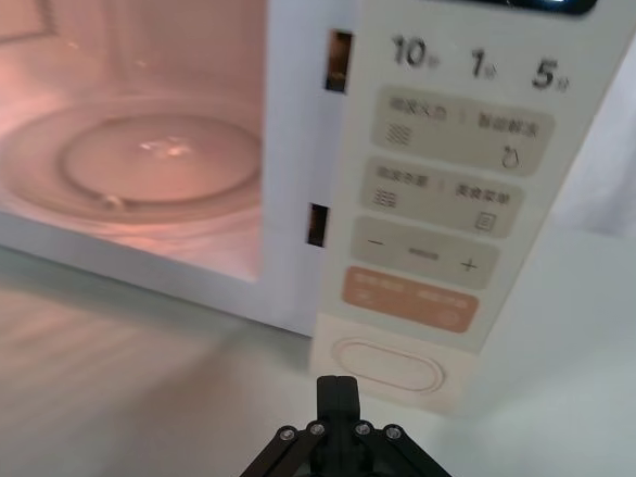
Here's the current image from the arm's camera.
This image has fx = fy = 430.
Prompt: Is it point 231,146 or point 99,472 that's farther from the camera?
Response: Point 231,146.

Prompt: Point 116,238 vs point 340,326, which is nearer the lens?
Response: Point 340,326.

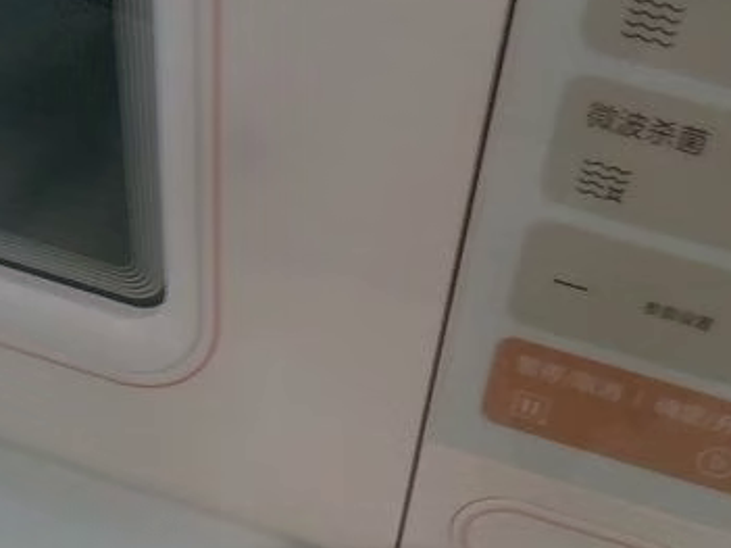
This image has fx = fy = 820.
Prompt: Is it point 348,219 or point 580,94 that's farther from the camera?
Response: Point 348,219.

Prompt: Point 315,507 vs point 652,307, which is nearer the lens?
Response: Point 652,307.

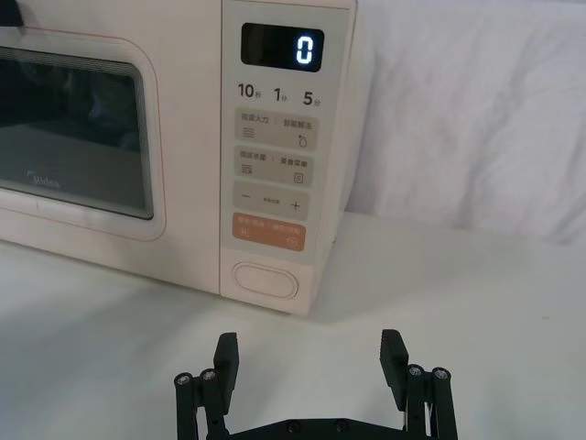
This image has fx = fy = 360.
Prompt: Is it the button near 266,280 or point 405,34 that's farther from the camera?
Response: Point 405,34.

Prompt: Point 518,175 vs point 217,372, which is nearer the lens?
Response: Point 217,372.

